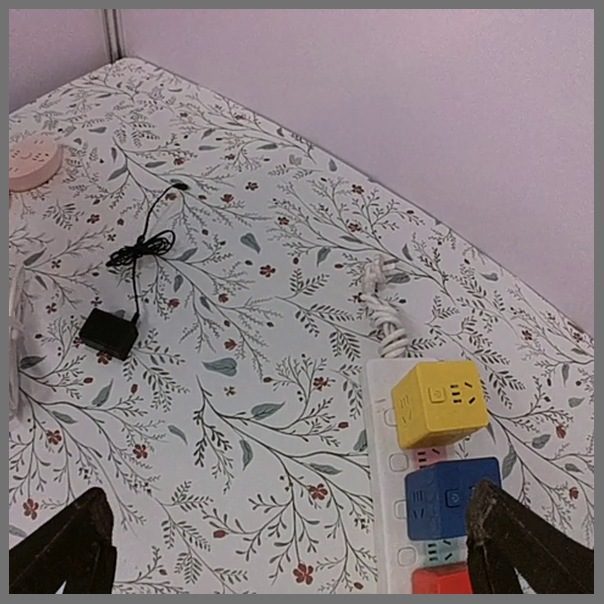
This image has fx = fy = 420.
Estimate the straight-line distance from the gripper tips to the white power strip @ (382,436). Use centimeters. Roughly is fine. 27 cm
